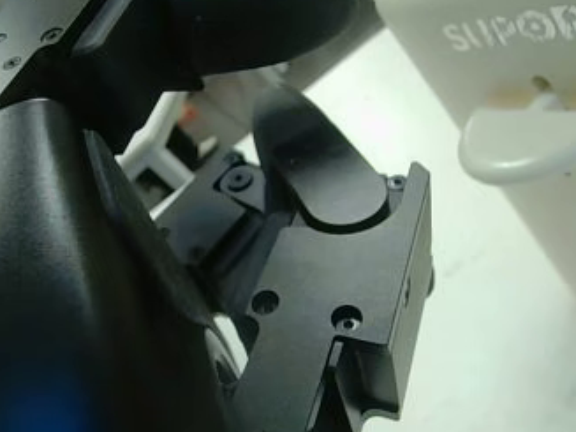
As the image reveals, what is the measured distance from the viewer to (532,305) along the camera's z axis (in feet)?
0.812

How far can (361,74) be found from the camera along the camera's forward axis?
0.593 meters

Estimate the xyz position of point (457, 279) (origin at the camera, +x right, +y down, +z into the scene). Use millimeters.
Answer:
(92, 35, 292)

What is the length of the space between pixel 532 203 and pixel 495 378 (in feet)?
0.323

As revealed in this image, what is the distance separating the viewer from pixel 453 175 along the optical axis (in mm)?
357

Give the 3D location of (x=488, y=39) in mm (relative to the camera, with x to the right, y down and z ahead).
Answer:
(45, -40, 124)

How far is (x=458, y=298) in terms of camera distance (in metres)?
0.281

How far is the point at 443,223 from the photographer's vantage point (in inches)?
13.05

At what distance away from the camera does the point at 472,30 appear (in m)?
0.126

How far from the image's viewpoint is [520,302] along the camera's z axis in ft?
0.833

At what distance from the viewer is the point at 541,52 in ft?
0.380

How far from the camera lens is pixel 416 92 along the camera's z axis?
1.558ft

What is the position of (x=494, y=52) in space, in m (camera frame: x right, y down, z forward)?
(0.047, -0.037, 0.126)
